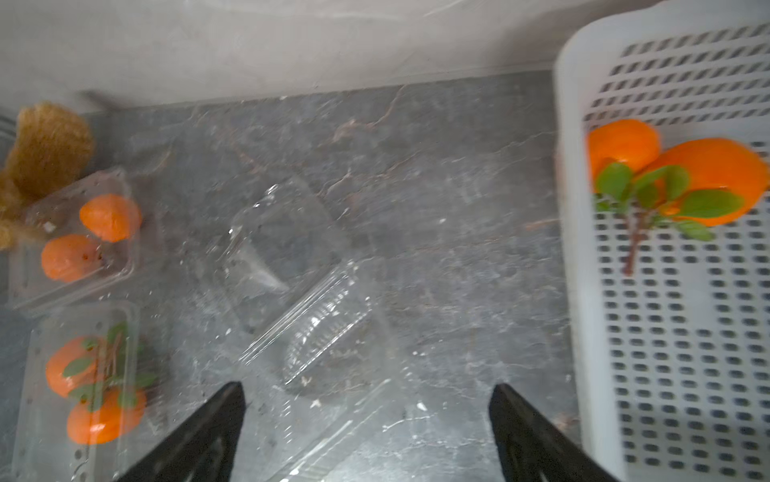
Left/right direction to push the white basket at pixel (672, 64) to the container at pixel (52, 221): left.
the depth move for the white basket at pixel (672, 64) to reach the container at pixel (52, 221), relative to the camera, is farther
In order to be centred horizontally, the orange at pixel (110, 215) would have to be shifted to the right.
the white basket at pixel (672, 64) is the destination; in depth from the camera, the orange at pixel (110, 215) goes closer
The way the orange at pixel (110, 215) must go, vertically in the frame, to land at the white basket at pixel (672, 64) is up.
